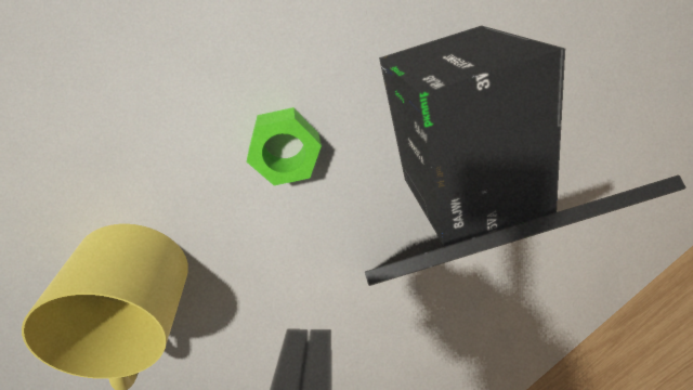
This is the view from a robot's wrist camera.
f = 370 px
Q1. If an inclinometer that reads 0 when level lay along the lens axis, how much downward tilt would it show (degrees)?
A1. 58°

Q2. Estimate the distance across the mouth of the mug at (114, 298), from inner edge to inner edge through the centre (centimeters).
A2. 7 cm

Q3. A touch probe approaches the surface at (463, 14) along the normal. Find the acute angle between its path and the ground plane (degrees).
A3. 90°

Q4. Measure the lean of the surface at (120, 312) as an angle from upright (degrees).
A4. 0°

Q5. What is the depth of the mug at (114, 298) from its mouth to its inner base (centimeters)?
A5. 6 cm

